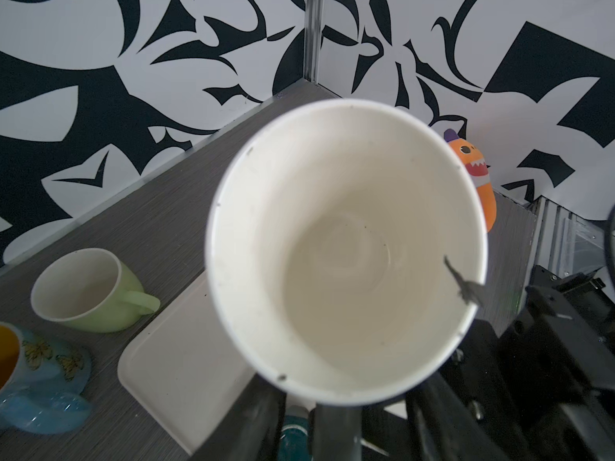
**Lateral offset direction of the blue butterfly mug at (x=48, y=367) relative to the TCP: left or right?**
That's left.

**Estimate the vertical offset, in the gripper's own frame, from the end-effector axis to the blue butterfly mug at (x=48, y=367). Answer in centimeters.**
Shift 17.0 centimeters down.

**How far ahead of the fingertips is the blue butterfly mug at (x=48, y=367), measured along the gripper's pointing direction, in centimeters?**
Roughly 12.4 centimeters ahead of the tips.

